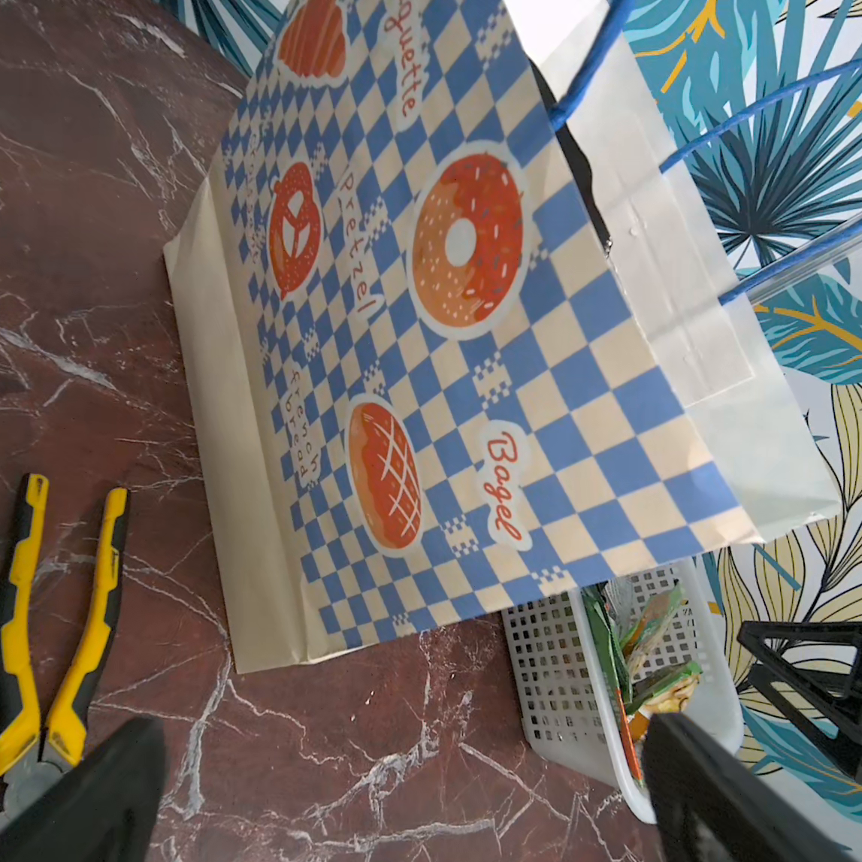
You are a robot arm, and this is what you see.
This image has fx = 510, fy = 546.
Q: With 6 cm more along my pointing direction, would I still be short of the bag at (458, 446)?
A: Yep
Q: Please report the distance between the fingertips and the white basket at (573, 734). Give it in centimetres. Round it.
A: Close to 36 cm.
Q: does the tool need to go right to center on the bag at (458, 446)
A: Yep
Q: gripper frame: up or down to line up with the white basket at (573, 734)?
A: It's down.
